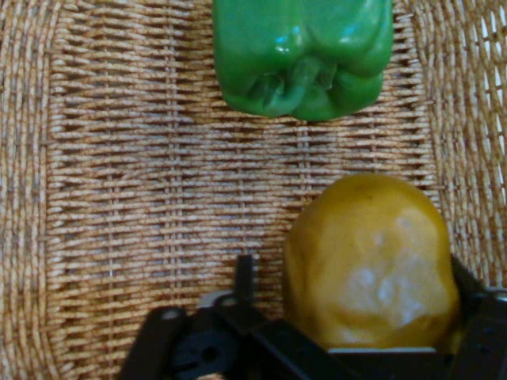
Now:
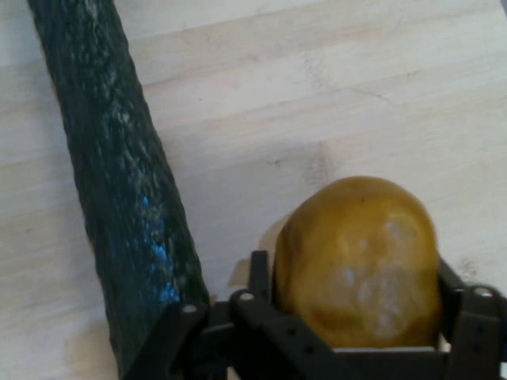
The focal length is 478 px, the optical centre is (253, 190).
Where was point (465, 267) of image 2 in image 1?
out of view
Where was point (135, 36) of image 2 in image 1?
out of view
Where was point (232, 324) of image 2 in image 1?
moved
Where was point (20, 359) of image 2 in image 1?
out of view
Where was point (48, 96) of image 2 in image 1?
out of view
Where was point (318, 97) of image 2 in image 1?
out of view
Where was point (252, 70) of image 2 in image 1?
out of view
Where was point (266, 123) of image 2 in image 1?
out of view
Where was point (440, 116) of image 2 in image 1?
out of view
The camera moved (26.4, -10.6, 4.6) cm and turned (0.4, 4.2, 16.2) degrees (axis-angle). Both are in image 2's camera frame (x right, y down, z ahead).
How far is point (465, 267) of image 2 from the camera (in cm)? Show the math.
Same point in image 1: out of view, so can't triangulate
Estimated depth ≈ 22.3 cm
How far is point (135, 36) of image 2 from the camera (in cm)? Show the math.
Same point in image 1: out of view, so can't triangulate
Estimated depth ≈ 23.8 cm
